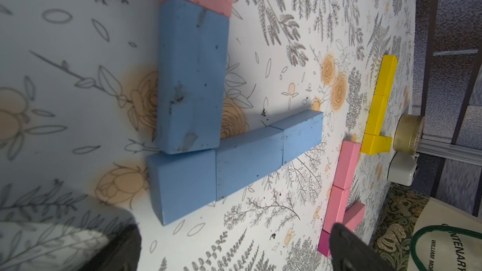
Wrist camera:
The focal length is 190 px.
Lining up with the light blue block at column 193, row 28 — what's the left/right and up/down move for the gripper (inches)? Reply in plain English.
Aiming the tool tip at the light blue block at column 193, row 28 without moving forward requires 0.6 inches left and 3.3 inches up.

How much more must the gripper move forward for its fingers to be level with the light pink block at column 349, row 154 (inches)? Reply in plain English.
Projected onto the approach axis, the distance from the fingertips to the light pink block at column 349, row 154 comes to 5.8 inches.

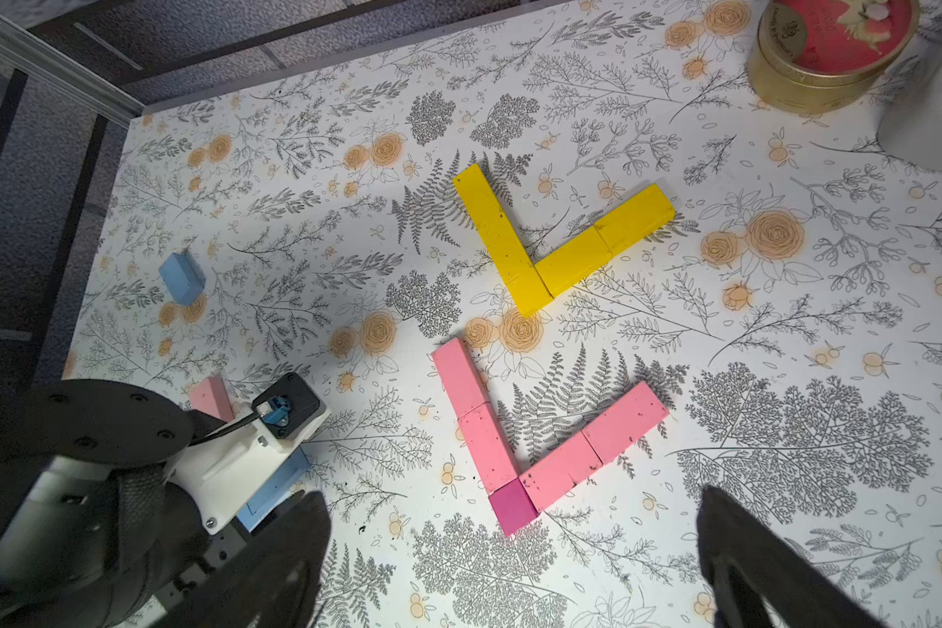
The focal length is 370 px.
How much more must the gripper move forward for its fingers to be level with the light pink brick at column 487, row 441 (inches)? Reply in plain English.
Projected onto the approach axis, the distance from the fingertips to the light pink brick at column 487, row 441 comes to 6.4 inches.

